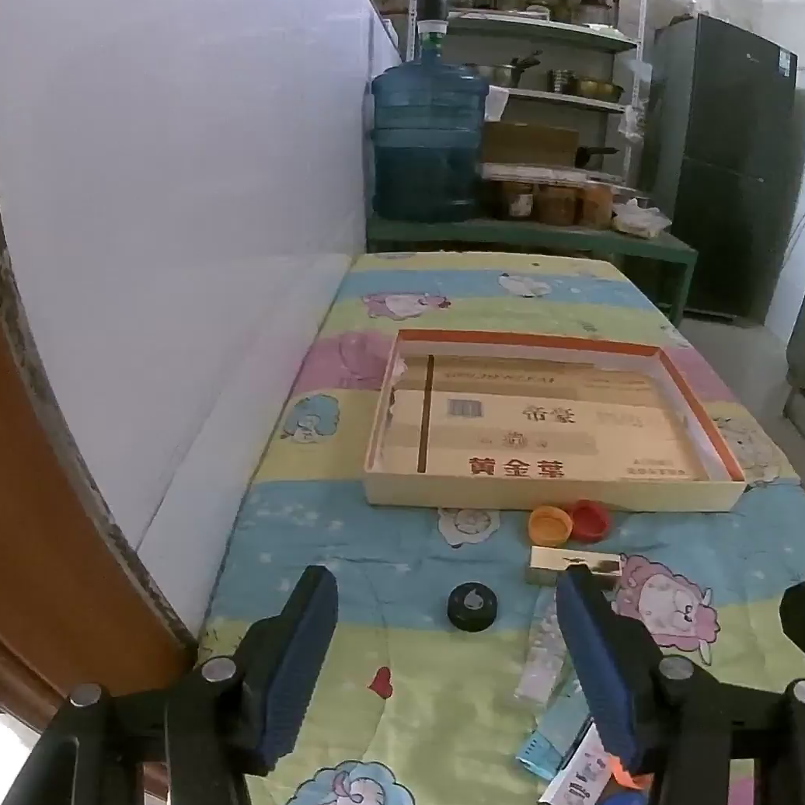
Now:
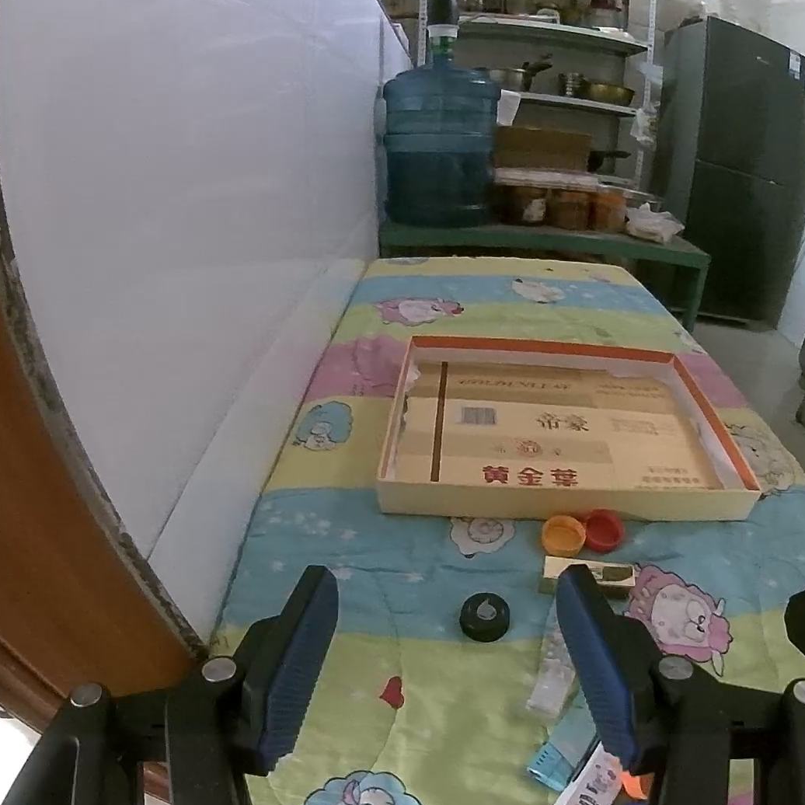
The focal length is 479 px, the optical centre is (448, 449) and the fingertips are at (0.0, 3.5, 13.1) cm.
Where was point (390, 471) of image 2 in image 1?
[377, 462]
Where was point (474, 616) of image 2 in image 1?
[461, 606]
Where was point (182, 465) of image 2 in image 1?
[172, 457]
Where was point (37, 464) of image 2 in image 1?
[31, 454]
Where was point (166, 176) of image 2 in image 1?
[162, 175]
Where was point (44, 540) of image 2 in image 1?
[38, 528]
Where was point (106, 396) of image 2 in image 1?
[97, 389]
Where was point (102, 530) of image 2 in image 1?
[92, 522]
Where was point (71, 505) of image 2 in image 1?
[63, 498]
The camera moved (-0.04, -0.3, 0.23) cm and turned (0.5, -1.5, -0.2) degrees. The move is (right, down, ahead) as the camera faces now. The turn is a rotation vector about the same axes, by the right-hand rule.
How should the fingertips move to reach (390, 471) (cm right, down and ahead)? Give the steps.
Same point in image 1: (377, 462)
Lens distortion: small
Without the rotation = (377, 462) rotated by (-0.5, 1.5, 0.2) degrees = (390, 466)
Shift in y = 466 − 471 = -5 px, too small to triangulate
Estimated depth ≈ 36.2 cm
Right of the camera = (x − centre x) × depth / focal length = (390 − 448) × 36.2 / 479 = -4.4 cm
Down from the camera = (y − centre y) × depth / focal length = (471 − 449) × 36.2 / 479 = 1.7 cm
From the fingertips = (right, down, depth) − fingertips = (-4.4, 1.7, 36.2) − (0.0, 3.5, 13.1) = (-4.4, -1.8, 23.1) cm
Between the fingers? no
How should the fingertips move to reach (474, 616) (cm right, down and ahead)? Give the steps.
Same point in image 1: (461, 606)
Lens distortion: small
Without the rotation = (461, 606) rotated by (-0.5, 1.5, 0.2) degrees = (473, 611)
Shift in y = 611 − 616 = -5 px, too small to triangulate
Estimated depth ≈ 26.8 cm
Right of the camera ≈ 1.5 cm
Down from the camera ≈ 9.8 cm
From the fingertips = (right, down, depth) − fingertips = (1.5, 9.8, 26.8) − (0.0, 3.5, 13.1) = (1.5, 6.3, 13.7) cm
Between the fingers? no
